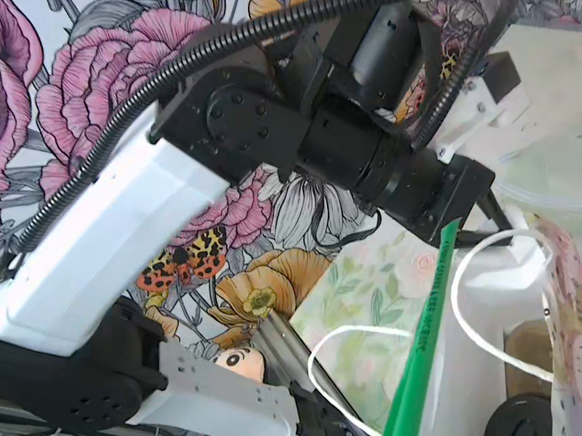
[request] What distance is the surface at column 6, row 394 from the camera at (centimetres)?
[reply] Its depth is about 35.1 cm.
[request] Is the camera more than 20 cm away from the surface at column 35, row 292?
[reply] yes
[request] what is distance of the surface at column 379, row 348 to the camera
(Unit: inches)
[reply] It's roughly 25.5 in from the lens.
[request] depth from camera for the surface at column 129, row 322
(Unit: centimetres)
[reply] 41.4 cm or so.
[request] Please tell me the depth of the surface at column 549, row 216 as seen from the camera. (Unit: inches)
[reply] 21.8 in from the camera.
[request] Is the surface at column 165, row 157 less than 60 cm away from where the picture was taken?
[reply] yes
